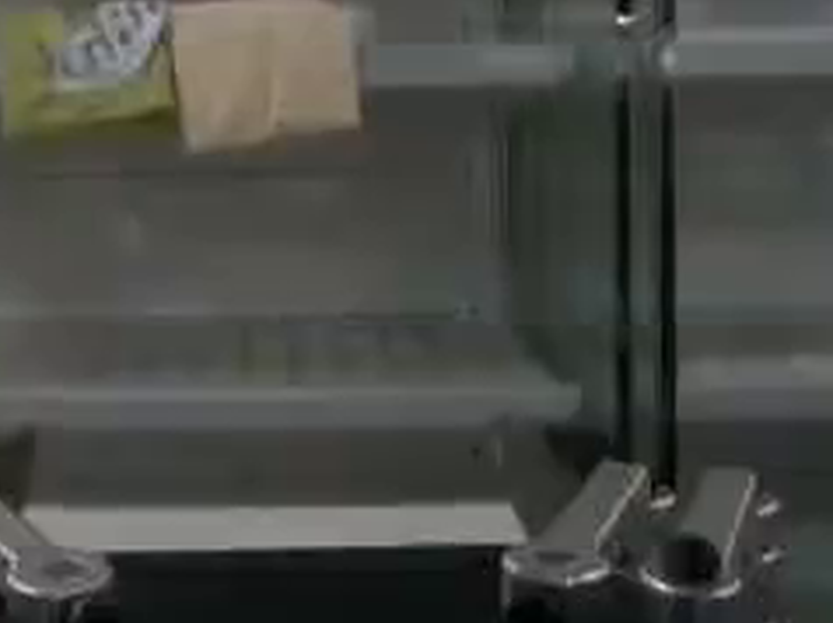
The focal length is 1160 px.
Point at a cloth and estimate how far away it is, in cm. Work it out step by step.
Position in the image: (267, 50)
Edge pixels: (175, 80), (356, 61)
Size in the image = √((356 − 175)² + (80 − 61)²) = 182 px
Actual size ≈ 19.2 cm
Depth = focal length × actual size ÷ size in the image = 1160 × 19.2 ÷ 182 = 122.4 cm
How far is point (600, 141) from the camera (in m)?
1.176
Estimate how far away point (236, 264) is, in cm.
161.6
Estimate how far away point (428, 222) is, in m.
1.599
